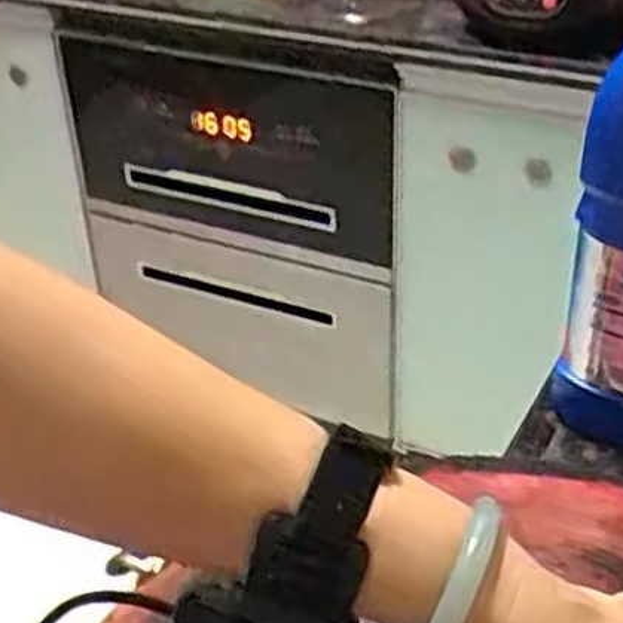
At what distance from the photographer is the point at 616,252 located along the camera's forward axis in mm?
610

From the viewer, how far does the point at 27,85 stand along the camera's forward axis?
5.723 feet

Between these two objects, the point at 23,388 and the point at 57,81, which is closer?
the point at 23,388

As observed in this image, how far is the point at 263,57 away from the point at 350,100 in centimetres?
17.0

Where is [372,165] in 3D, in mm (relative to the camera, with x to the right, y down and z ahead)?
(91, -215, 1510)

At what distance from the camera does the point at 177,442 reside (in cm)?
32.6

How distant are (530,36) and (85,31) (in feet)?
2.434

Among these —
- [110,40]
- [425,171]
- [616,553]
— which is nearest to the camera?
[616,553]

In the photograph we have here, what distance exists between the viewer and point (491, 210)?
1.442 meters

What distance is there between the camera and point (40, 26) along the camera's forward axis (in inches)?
67.03

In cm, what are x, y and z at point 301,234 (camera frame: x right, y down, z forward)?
(-1.6, -12.5, 165.5)

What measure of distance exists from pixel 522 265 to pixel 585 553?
1.060 m

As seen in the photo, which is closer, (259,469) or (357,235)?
(259,469)

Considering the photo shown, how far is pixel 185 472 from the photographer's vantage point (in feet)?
1.057

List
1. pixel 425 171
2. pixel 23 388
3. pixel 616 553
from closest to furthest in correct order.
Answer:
pixel 23 388, pixel 616 553, pixel 425 171

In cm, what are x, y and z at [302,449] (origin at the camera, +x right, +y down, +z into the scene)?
(-0.3, 4.6, 33.8)

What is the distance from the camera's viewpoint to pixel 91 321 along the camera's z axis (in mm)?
340

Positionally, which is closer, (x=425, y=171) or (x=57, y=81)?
(x=425, y=171)

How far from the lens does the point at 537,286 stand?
57.83 inches

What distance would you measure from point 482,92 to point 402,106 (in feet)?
0.415

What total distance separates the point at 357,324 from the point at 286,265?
6.24 inches

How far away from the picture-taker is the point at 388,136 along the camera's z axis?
1481 millimetres

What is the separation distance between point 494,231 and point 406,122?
200mm
